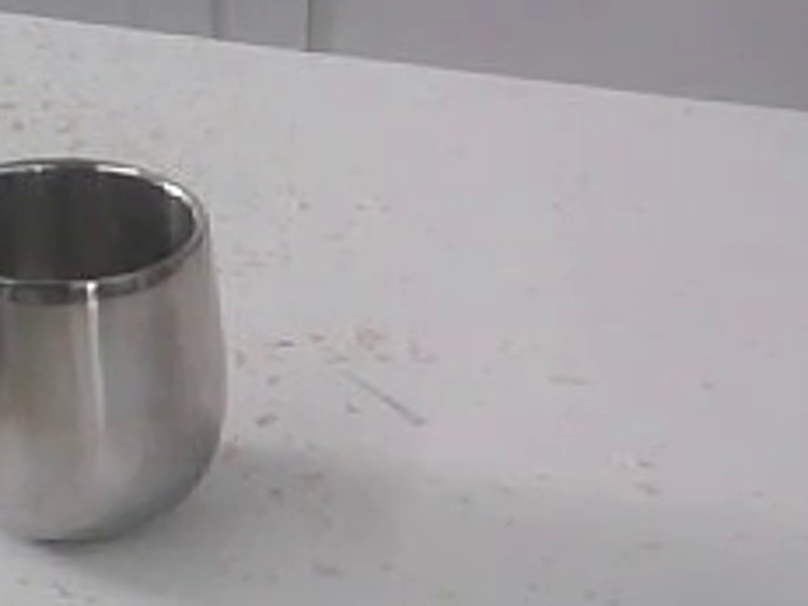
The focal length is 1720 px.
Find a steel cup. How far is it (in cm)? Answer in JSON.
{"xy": [68, 348], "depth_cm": 38.6}
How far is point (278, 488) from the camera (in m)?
0.46
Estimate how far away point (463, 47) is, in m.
1.06
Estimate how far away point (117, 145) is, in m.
0.63
